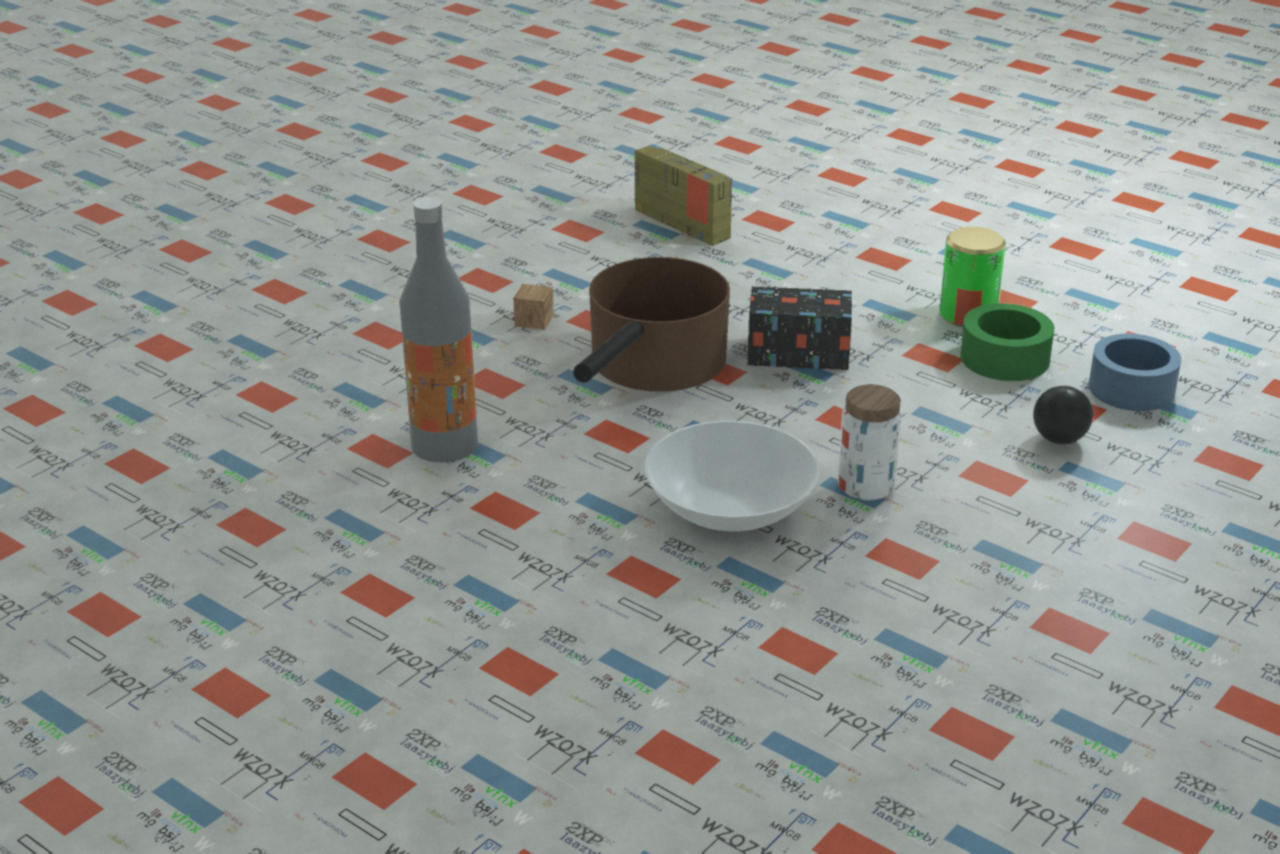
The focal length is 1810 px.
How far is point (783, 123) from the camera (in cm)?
285.0
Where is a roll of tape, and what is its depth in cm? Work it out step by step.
Position in the image: (1007, 342)
Edges: (962, 336), (1051, 347)
Apparent span = sqrt((1051 - 962)^2 + (347 - 336)^2) = 90 px
Actual span ≈ 10.5 cm
Depth = focal length * actual span / apparent span = 1810 * 10.5 / 90 = 211.2 cm
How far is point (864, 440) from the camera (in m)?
1.914
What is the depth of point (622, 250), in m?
2.473
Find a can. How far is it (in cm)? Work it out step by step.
Position in the image: (971, 271)
Edges: (968, 311), (977, 227)
Apparent span = sqrt((977 - 968)^2 + (311 - 227)^2) = 84 px
Actual span ≈ 10.5 cm
Depth = focal length * actual span / apparent span = 1810 * 10.5 / 84 = 226.2 cm
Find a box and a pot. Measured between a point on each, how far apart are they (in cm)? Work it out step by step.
Box: at (799, 328), depth ≈ 217.2 cm
Pot: at (656, 343), depth ≈ 211.8 cm
Gap across the image ≈ 17.4 cm
Depth gap = 217.2 - 211.8 = 5.4 cm
Distance = sqrt(gap across the image^2 + depth gap^2) = sqrt(17.4^2 + 5.4^2) = 18.2 cm
